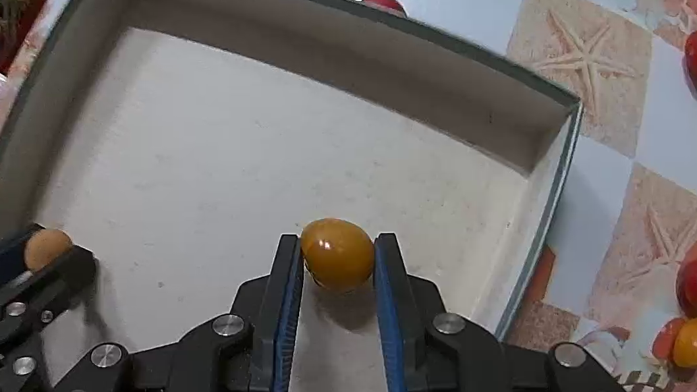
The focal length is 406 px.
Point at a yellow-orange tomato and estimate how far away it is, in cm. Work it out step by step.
Pixel: (338, 253)
Opposite edges: (337, 219), (337, 291)
Span in pixels = 291 − 219 = 72 px
Actual span ≈ 2.1 cm
Distance = focal length × actual span ÷ span in pixels = 406 × 2.1 ÷ 72 = 11.8 cm
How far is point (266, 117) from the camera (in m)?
0.154
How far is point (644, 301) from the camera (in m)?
0.116
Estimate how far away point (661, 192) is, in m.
0.124
